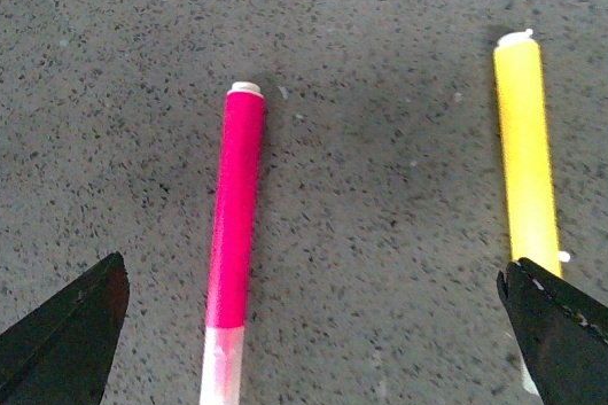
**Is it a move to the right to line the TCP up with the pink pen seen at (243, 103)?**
Nope.

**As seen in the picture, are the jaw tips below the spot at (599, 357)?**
Nope.

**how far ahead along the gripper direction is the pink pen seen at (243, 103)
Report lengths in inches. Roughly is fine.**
About 4 in.

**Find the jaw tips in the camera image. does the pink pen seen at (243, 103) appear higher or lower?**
Higher.

